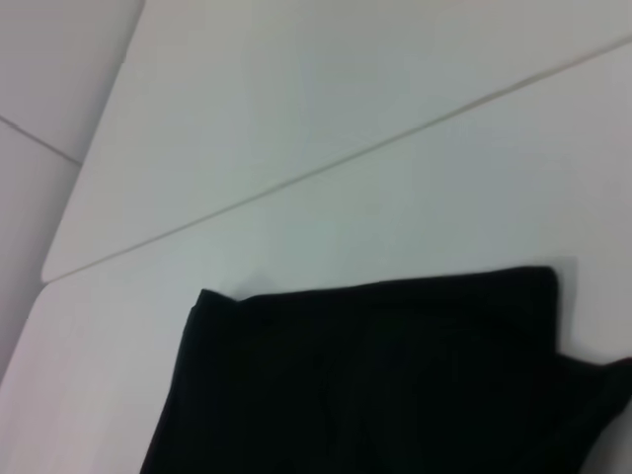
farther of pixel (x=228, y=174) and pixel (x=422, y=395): pixel (x=228, y=174)
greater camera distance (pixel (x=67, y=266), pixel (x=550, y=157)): pixel (x=67, y=266)
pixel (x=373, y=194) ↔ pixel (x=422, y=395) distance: 13.2 cm
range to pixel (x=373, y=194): 35.2 cm
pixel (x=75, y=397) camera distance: 49.9 cm
